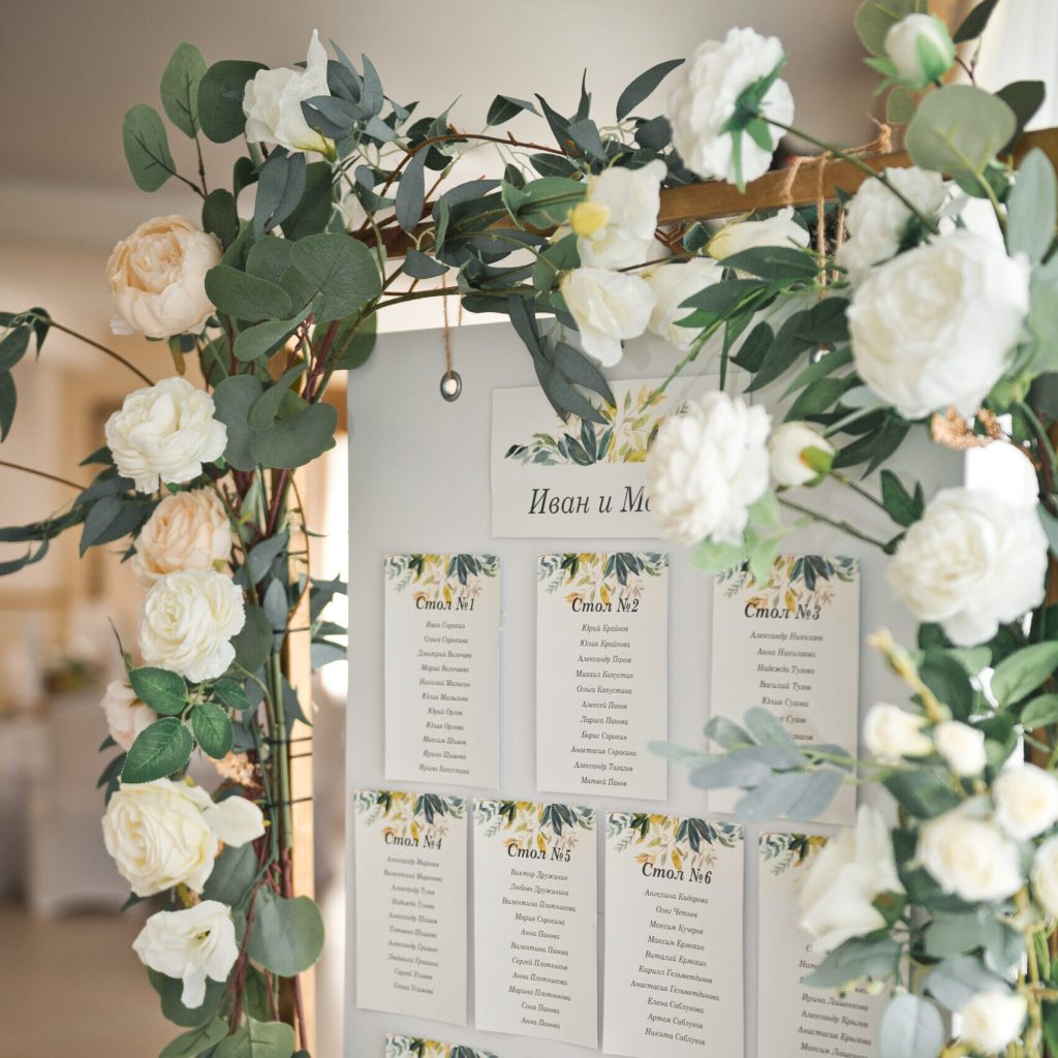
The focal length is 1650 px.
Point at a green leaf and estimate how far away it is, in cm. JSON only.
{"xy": [183, 87], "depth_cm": 135.5}
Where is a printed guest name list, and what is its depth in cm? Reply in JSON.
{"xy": [602, 673], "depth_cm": 130.5}
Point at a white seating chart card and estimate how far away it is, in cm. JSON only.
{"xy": [791, 656], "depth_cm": 123.5}
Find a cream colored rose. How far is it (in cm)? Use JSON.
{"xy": [162, 278], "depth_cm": 132.7}
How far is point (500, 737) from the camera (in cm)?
134.8
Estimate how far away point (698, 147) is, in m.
1.07
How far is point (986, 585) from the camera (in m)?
0.99
